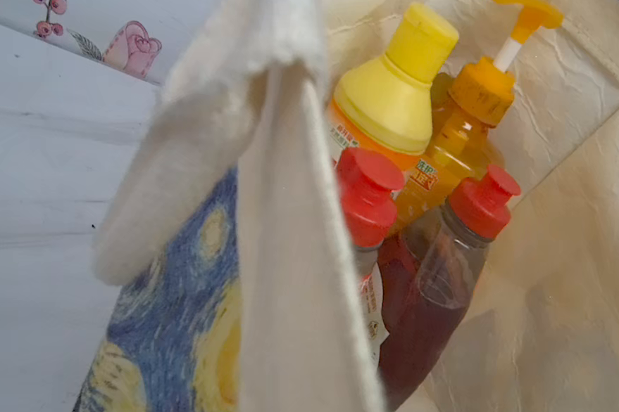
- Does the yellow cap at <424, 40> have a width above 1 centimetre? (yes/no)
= yes
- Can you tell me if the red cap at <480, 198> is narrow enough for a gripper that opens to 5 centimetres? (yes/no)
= yes
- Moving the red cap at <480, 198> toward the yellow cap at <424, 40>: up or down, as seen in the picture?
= up
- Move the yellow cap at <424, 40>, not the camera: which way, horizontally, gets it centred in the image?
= left
